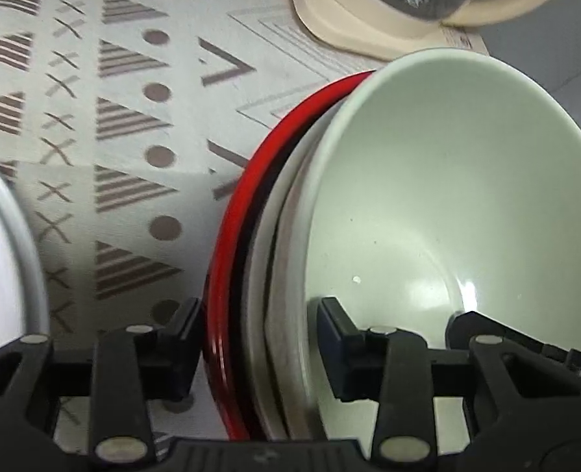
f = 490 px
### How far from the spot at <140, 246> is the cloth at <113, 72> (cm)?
approx 11.4 centimeters

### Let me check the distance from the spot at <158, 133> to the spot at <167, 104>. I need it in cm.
Roughly 2.2 centimeters in a straight line.

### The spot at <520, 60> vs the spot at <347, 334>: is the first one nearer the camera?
No.

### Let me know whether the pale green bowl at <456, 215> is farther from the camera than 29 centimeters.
No.

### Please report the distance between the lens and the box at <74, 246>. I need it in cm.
The camera can't see the box from here.

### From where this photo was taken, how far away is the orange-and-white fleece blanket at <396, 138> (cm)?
I can't answer that: there isn't an orange-and-white fleece blanket in the photo.

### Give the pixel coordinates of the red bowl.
<228, 254>

